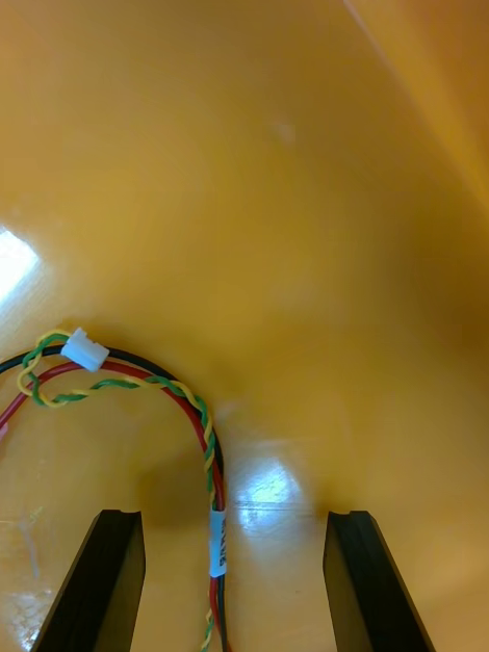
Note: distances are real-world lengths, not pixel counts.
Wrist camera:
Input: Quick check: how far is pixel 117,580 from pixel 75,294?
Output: The distance is about 59 mm.
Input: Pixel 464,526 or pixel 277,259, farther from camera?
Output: Probably pixel 464,526.
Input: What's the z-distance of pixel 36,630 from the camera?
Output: The depth is 131 mm.
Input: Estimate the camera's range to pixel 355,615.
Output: Roughly 78 mm from the viewpoint.
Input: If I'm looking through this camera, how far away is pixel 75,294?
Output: It's about 87 mm away.
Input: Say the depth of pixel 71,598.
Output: 76 mm, roughly.
